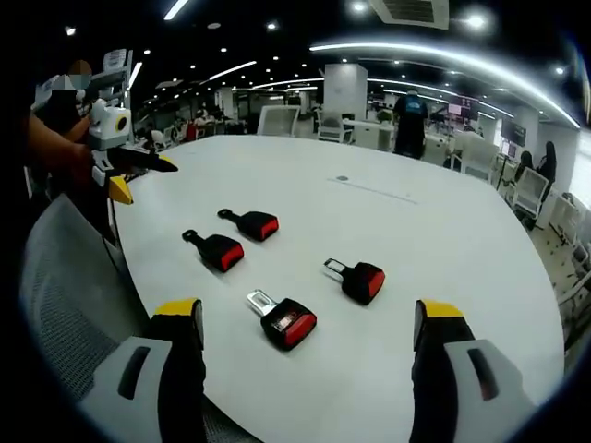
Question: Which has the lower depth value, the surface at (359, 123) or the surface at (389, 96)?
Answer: surface at (359, 123)

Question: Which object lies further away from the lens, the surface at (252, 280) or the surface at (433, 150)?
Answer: surface at (433, 150)

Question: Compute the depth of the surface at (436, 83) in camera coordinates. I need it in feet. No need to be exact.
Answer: 12

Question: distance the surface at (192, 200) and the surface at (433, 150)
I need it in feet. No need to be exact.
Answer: 10

